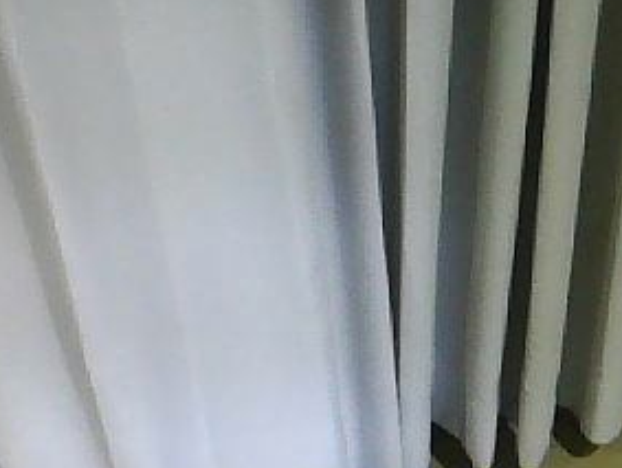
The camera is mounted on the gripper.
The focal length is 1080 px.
Which one is closer up, the spot at pixel 75,128 or the spot at pixel 478,214?

spot at pixel 75,128

Which one is closer up, the spot at pixel 84,159 or the spot at pixel 304,414?

spot at pixel 84,159

Which one is closer up, the spot at pixel 489,405 or the spot at pixel 273,141?

spot at pixel 273,141

Give an estimate of the distance between the spot at pixel 489,405 and the spot at pixel 304,414. Report lengths in centimeters.

33.0

Depth reading at the spot at pixel 130,236 (centimeters)?

93.6

Distance between the spot at pixel 478,214 and the spot at pixel 130,236 please
Report lengths in centimeters.

41.2

